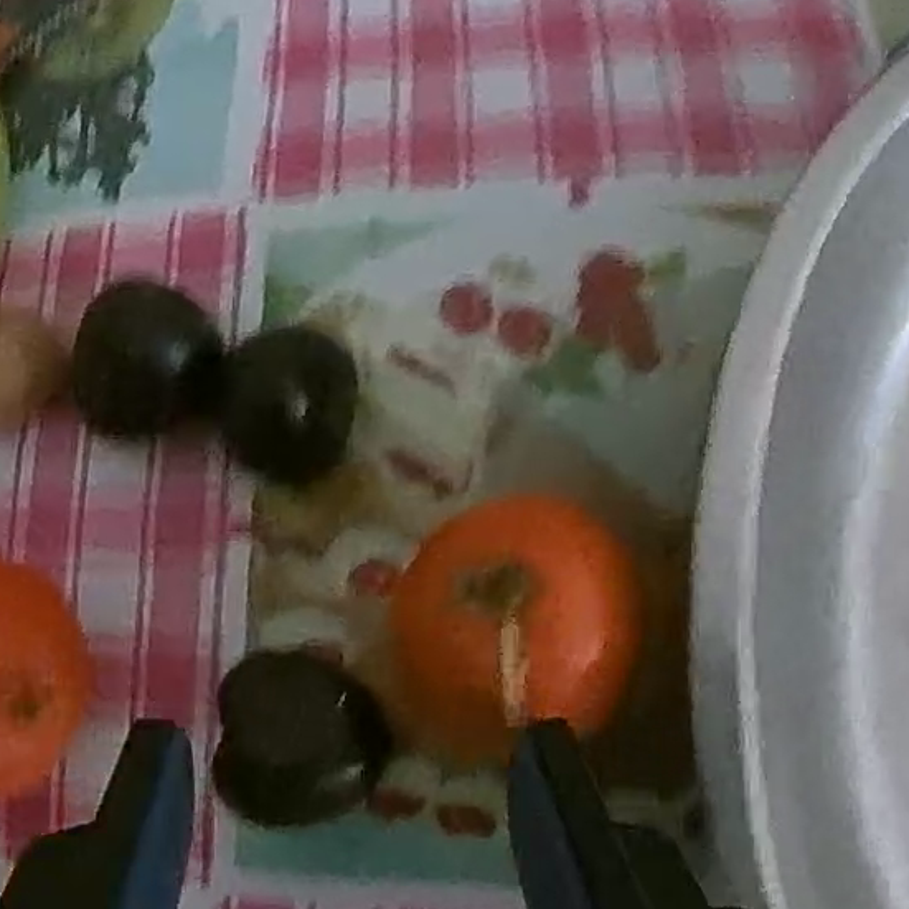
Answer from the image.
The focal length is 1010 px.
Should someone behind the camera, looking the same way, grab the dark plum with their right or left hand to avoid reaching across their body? left
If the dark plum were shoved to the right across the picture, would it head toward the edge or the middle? the middle
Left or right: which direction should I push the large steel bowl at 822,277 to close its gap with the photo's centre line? left
